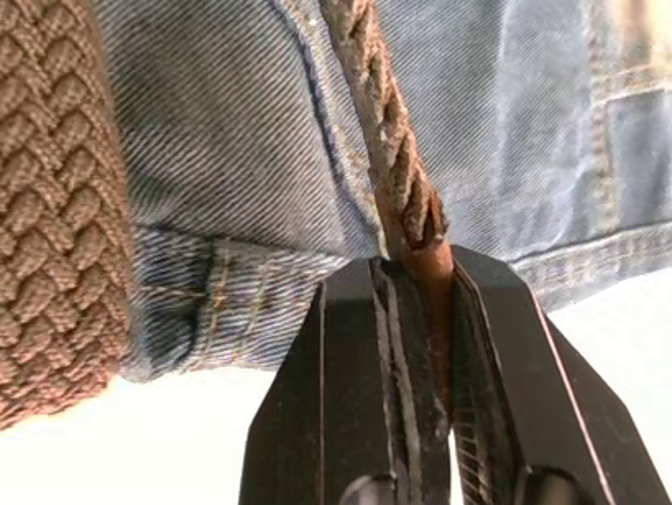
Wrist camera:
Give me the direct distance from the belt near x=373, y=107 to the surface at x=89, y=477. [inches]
Around 3.0 inches
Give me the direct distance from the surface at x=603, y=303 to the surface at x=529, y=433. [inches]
Around 6.7 inches
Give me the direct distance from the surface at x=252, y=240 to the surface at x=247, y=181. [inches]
Around 0.4 inches
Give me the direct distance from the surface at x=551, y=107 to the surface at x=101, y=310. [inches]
Around 6.2 inches
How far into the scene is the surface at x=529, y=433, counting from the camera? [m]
Around 0.060 metres
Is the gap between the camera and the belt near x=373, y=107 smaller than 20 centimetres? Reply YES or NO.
YES
